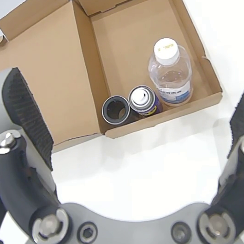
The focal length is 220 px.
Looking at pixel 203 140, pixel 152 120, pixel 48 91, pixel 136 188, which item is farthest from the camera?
pixel 48 91

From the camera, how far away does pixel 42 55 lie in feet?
1.573

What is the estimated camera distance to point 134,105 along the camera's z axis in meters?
0.346

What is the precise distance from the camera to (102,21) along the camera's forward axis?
0.501 meters

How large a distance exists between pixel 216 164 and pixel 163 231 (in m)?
0.363

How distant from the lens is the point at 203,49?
36.2 centimetres

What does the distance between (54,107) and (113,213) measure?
0.226 metres

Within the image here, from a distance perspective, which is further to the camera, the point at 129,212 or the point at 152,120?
the point at 129,212

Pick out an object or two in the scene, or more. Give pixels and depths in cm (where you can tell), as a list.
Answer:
- clear bottle [170,75]
- black cylinder [114,111]: 39.3 cm
- spray can [141,99]: 33.8 cm

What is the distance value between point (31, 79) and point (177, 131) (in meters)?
0.327

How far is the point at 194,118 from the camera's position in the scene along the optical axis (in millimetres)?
413

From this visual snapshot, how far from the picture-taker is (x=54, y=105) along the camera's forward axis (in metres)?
0.447

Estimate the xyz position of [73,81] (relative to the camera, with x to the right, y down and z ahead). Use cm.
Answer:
(-9.3, -7.8, 43.1)

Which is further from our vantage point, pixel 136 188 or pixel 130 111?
pixel 136 188

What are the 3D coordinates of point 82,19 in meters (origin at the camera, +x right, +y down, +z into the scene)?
(-0.091, -0.227, 0.472)

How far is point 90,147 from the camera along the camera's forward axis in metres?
0.469

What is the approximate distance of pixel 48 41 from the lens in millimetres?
477

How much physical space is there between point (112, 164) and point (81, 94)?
147 mm
